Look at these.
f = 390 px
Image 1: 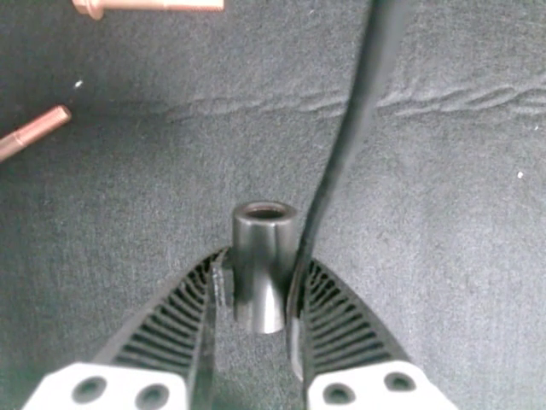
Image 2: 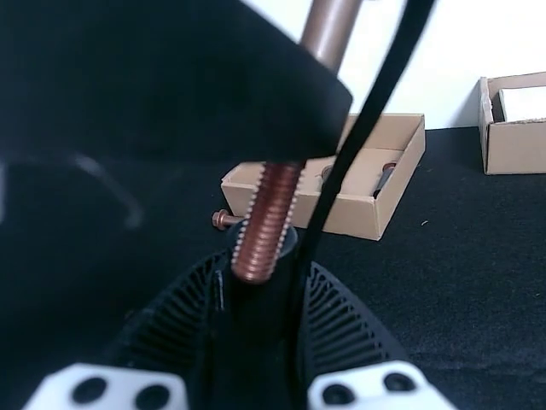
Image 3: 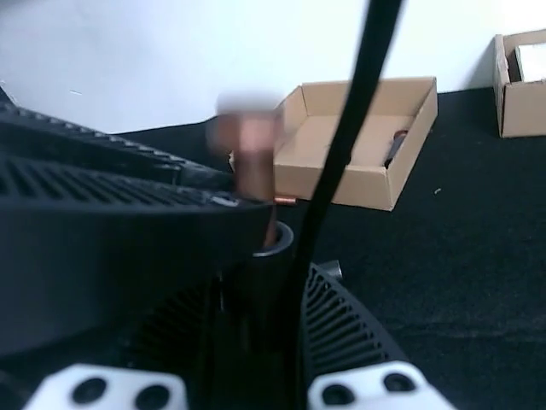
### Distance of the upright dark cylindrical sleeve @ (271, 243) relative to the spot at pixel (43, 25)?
0.570m.

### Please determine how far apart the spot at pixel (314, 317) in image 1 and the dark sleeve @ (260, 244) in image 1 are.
0.026m.

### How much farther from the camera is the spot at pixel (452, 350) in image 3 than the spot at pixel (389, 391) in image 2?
0.139m.

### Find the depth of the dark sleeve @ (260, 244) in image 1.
0.112m.

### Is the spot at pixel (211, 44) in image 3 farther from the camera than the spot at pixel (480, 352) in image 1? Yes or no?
Yes.

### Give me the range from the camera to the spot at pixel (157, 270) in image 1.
0.241m.

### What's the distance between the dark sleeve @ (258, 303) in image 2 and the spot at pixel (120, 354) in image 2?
0.038m.

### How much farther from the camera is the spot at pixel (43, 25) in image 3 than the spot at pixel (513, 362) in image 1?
0.280m.

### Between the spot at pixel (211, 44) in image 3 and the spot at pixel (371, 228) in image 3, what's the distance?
0.317m.

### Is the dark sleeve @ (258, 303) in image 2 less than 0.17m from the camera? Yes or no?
Yes.

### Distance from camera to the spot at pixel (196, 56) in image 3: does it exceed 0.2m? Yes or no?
Yes.

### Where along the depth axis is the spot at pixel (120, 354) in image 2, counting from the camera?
0.081m.

